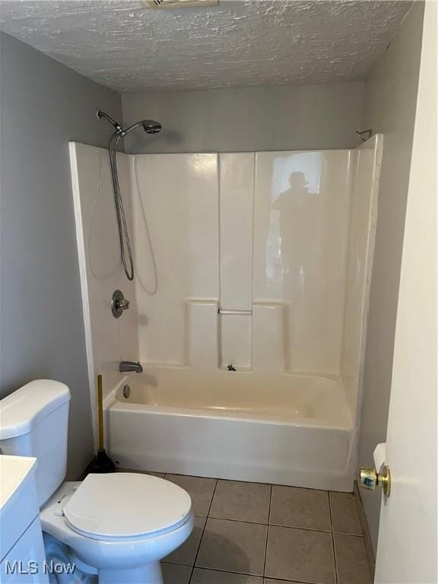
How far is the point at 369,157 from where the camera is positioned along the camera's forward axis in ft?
6.90

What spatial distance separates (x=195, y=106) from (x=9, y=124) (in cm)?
132

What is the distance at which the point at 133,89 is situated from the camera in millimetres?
2627

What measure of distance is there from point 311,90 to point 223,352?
1.74 metres

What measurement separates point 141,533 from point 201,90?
7.84 feet

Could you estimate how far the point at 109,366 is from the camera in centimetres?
262

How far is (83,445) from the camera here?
7.89 feet

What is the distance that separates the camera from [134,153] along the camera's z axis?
287 cm

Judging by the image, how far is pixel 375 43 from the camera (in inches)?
71.7

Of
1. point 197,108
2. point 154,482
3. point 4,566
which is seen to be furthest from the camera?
point 197,108

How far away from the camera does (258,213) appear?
109 inches

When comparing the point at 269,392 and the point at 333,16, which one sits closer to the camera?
the point at 333,16

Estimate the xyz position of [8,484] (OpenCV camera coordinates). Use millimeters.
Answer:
(-542, 495, 1130)

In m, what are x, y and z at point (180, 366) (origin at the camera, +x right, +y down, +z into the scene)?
(-0.27, 0.52, 3.06)

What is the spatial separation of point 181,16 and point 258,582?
7.23ft

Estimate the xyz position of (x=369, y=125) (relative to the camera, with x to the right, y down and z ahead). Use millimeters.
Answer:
(787, -871, 2285)

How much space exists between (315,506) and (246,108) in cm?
230

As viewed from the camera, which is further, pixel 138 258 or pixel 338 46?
pixel 138 258

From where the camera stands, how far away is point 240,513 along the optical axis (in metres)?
2.22

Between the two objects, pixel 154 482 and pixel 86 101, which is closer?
pixel 154 482

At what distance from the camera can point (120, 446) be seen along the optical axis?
2543 millimetres

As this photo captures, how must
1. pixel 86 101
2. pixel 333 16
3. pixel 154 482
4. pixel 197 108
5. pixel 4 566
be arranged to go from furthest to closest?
pixel 197 108
pixel 86 101
pixel 154 482
pixel 333 16
pixel 4 566

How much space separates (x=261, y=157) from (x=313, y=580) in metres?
2.21
